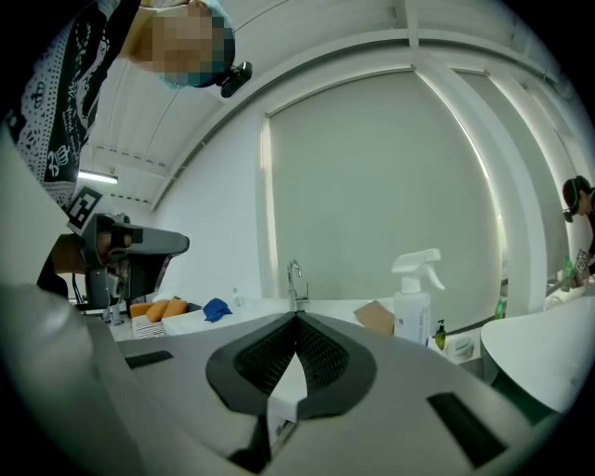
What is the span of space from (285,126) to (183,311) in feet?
7.139

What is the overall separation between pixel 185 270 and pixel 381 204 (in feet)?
6.830

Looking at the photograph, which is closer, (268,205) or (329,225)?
(329,225)

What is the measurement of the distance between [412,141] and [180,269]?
2666 mm

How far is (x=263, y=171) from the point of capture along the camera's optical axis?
1.064 meters

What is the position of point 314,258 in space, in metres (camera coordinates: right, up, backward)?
(0.111, -0.101, -0.880)

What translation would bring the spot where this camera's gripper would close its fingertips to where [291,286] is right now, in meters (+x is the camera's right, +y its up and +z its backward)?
(-0.022, -0.161, -0.557)

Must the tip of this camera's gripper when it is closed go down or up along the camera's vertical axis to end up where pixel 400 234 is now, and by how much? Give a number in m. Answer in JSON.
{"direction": "up", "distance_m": 0.100}

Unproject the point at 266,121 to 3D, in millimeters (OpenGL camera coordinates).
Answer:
(-333, 1311, -1194)

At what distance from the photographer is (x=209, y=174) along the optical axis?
1.351m

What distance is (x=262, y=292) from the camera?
0.855m

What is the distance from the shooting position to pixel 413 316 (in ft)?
0.510

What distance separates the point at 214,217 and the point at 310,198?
3.000ft

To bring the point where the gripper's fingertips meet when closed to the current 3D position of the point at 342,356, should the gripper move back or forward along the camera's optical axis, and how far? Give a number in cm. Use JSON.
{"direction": "back", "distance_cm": 5.0}

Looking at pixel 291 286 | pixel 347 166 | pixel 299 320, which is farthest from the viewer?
pixel 347 166

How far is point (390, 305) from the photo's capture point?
0.474 metres

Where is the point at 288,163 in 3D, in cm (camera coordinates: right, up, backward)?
(-7.1, 65.4, -104.0)

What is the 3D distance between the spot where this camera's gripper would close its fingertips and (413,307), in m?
0.191

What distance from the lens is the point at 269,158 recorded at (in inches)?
44.55

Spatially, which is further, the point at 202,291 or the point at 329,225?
the point at 202,291

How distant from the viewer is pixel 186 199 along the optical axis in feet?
5.359

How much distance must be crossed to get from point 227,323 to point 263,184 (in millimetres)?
979

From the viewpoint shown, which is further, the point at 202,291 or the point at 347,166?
the point at 202,291

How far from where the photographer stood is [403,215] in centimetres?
66.4

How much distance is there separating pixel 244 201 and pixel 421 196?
46.38 inches

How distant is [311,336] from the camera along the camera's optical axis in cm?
8.3

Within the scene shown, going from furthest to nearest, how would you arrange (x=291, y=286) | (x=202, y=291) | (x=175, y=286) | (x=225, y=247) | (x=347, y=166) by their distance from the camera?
(x=175, y=286)
(x=202, y=291)
(x=225, y=247)
(x=347, y=166)
(x=291, y=286)
